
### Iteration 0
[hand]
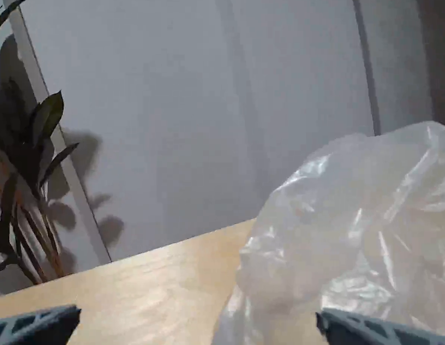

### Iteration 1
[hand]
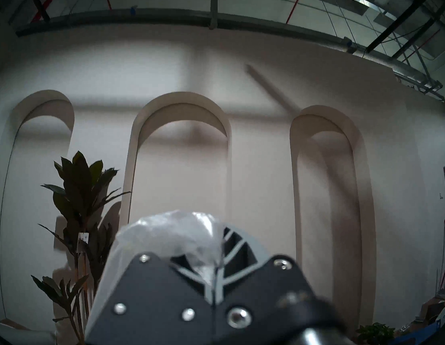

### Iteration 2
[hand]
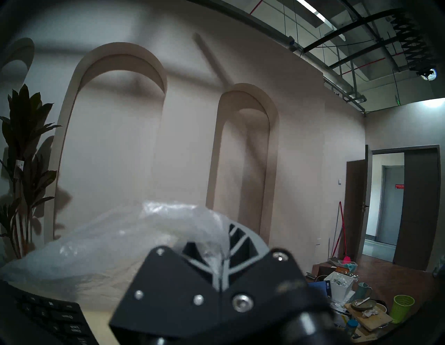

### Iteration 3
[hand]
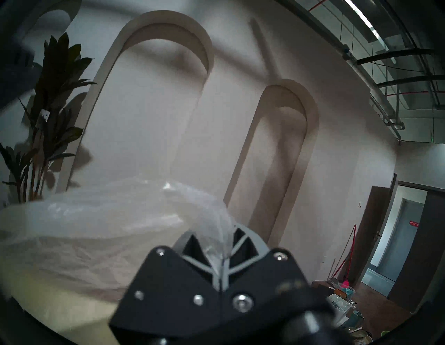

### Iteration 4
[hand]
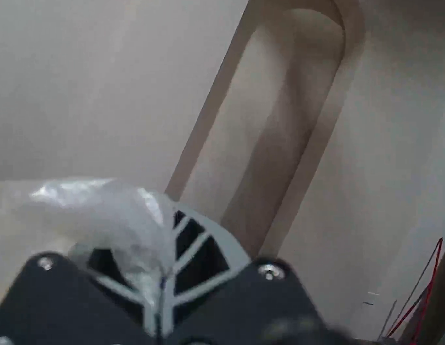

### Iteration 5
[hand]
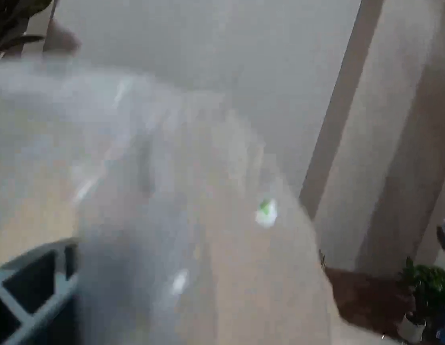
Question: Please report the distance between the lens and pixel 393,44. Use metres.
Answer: 1.69

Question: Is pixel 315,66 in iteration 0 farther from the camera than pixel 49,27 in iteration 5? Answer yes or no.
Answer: No

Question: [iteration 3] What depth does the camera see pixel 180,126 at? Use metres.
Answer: 1.49

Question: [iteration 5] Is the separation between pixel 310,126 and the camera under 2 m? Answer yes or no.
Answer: Yes

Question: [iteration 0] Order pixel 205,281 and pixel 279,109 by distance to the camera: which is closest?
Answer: pixel 205,281

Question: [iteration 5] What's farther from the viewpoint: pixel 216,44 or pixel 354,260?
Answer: pixel 354,260

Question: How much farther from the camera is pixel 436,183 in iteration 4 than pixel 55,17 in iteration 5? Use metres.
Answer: 0.85

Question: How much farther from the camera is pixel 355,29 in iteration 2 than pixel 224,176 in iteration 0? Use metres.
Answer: 1.19

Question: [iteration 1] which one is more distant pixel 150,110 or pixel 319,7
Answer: pixel 319,7

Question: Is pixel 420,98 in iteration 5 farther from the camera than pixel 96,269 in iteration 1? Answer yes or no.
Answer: Yes

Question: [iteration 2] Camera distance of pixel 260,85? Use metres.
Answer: 1.82

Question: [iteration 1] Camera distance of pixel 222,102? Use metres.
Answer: 1.61

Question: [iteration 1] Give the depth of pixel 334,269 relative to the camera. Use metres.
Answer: 1.61

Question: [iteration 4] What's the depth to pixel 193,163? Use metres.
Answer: 1.89

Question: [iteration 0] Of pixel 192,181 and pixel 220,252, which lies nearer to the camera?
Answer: pixel 220,252

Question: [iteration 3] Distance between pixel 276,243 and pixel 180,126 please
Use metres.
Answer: 1.54

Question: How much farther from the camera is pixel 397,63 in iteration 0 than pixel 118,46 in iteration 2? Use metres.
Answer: 0.45

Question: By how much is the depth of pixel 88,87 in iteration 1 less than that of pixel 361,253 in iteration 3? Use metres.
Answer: 1.14

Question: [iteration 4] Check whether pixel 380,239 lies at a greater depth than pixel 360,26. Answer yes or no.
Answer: Yes

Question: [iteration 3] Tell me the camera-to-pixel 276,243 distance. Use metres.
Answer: 1.76

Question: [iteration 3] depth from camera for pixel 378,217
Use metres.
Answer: 2.61

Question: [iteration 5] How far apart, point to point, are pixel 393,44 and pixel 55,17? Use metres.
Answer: 1.57

